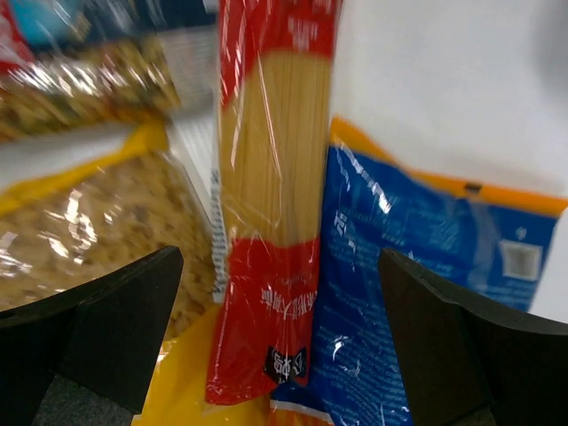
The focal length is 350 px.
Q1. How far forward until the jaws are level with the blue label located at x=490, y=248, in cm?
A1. 3.7 centimetres

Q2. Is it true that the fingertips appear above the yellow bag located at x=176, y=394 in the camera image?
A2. yes

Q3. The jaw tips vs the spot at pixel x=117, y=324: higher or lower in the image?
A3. higher

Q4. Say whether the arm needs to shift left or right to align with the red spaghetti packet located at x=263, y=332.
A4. left

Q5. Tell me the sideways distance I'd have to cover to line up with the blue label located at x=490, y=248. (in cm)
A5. right: 12.6 centimetres

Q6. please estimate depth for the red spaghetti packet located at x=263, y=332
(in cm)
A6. 20.3 centimetres

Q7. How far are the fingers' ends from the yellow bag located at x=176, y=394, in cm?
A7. 13.0 centimetres

